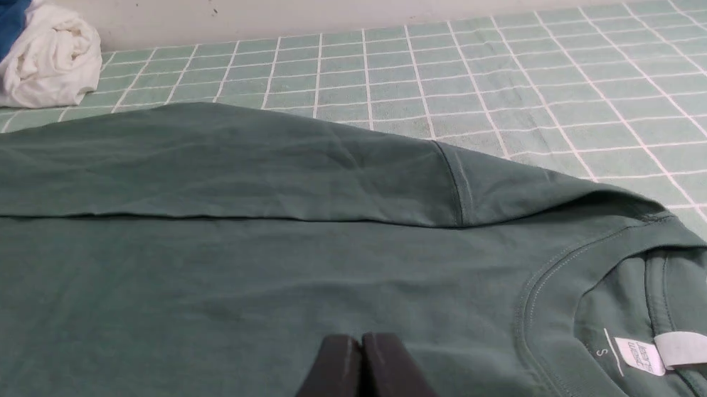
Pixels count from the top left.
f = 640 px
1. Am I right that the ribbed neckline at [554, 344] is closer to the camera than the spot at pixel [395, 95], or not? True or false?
true
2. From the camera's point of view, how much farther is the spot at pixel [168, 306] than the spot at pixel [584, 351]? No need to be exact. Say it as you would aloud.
fifty-seven millimetres
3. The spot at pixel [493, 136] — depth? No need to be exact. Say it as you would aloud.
four hundred ninety-three millimetres
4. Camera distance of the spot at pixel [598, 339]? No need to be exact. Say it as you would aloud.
three hundred seven millimetres
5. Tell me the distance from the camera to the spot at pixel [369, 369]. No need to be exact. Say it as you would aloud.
ninety-nine millimetres
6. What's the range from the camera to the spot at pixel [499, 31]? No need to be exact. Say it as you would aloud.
six hundred ninety-two millimetres
